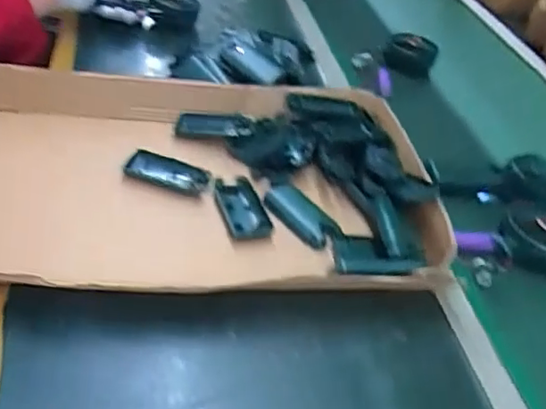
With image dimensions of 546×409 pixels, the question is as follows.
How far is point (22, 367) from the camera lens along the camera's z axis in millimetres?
462

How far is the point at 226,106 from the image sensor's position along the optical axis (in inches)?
28.95

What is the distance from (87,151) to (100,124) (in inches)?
1.60

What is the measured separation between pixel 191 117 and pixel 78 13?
0.952 ft

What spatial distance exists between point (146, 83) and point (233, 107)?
0.362 feet

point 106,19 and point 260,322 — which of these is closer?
point 260,322

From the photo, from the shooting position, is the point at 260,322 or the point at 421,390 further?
the point at 260,322

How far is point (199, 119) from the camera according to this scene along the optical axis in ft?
2.40

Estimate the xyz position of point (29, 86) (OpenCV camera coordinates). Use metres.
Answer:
(-0.288, -0.140, 0.686)

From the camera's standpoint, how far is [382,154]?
67.6 centimetres

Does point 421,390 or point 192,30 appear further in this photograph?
point 192,30

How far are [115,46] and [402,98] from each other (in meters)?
0.46

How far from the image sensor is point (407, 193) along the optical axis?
60.9 cm

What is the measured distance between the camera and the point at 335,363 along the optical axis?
1.603ft

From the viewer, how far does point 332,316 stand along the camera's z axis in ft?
1.74

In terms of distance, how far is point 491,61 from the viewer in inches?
53.27

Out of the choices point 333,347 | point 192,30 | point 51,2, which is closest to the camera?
point 333,347

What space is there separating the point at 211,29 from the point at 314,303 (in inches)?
25.23

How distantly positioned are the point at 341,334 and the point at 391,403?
0.07 metres

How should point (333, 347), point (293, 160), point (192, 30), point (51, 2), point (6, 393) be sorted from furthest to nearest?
1. point (192, 30)
2. point (51, 2)
3. point (293, 160)
4. point (333, 347)
5. point (6, 393)

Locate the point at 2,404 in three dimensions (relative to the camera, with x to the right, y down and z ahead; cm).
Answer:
(-20.3, 15.0, 43.0)

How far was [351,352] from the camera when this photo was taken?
1.631ft

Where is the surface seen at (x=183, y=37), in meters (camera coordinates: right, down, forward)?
(-0.144, -0.267, 0.940)
